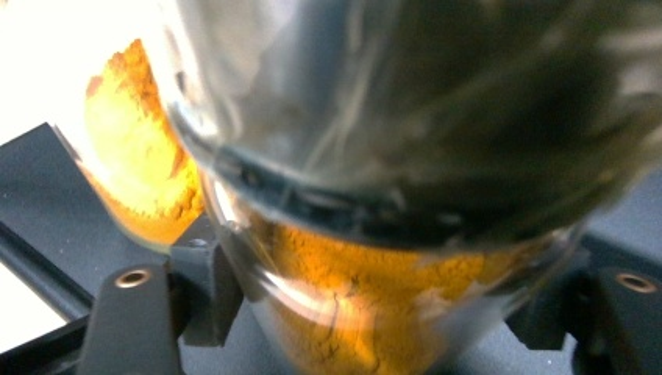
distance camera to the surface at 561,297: 7.1 cm
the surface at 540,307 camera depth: 7.1 cm
